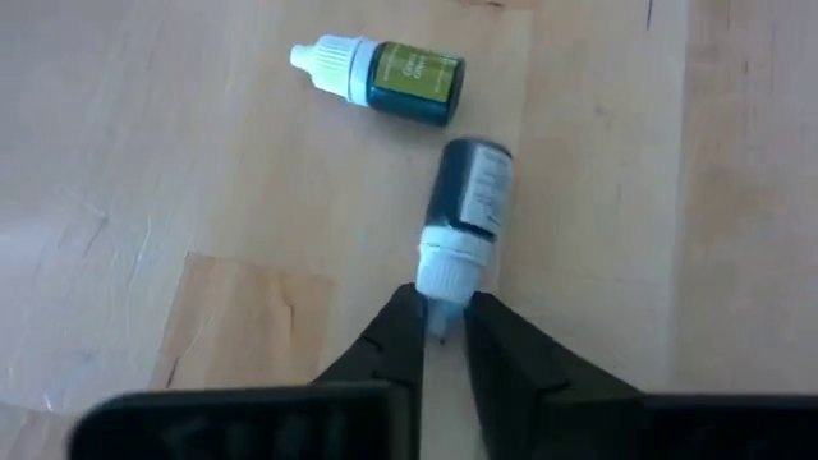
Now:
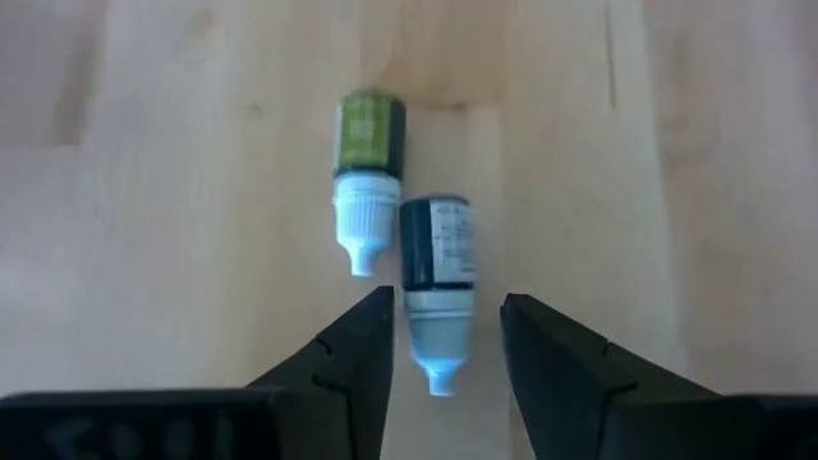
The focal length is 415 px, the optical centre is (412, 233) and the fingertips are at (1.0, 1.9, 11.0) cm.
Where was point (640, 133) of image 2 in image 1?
[670, 55]
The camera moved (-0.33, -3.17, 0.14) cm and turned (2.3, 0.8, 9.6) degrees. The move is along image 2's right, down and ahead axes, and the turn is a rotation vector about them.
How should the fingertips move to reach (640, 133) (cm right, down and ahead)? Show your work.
Same point in image 1: (670, 55)
Lens distortion: small
Corrected for the turn = (670, 55) rotated by (-2.3, -0.8, -9.6) degrees = (627, 37)
Parallax in y = 37 - 133 = -96 px
Pixels from centre = 37 - 233 = -196 px
Depth = (focal length * move down - pixels from centre * move ahead) / parallax = (415 * (-3.17) - (-196) * 0.14) / (-96) = (-1315.55 - (-27.44)) / (-96) = -1288.11 / (-96) = 13.4 cm
Right of the camera = (x - centre x) * depth / focal length = (640 - 412) * 13.4 / 415 = 7.4 cm
Down from the camera = (y - centre y) * depth / focal length = (133 - 233) * 13.4 / 415 = -3.2 cm
Offset = (right, down, depth) - fingertips = (7.4, -3.2, 13.4) - (1.0, 1.9, 11.0) = (6.4, -5.1, 2.4) cm
Between the fingers? no
